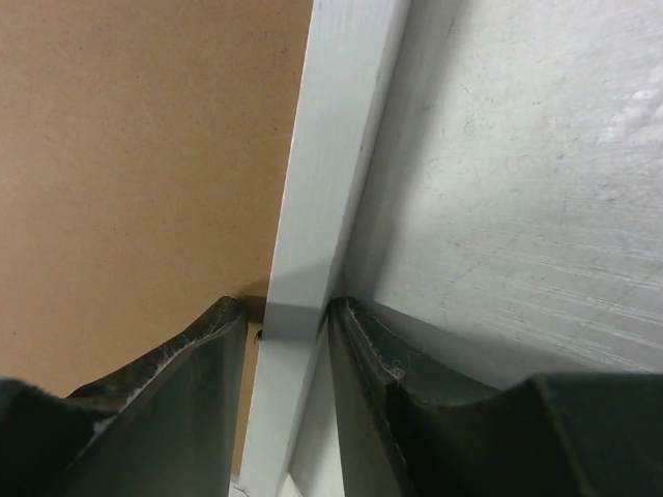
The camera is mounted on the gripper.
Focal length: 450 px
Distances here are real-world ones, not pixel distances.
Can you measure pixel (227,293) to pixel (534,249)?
about 10.4 cm
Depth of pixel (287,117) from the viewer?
about 12.6 cm
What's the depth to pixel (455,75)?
about 10.2 cm
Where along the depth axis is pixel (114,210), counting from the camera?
about 16.8 cm
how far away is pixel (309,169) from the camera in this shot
about 12.4 cm
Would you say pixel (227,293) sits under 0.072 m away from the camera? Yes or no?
no
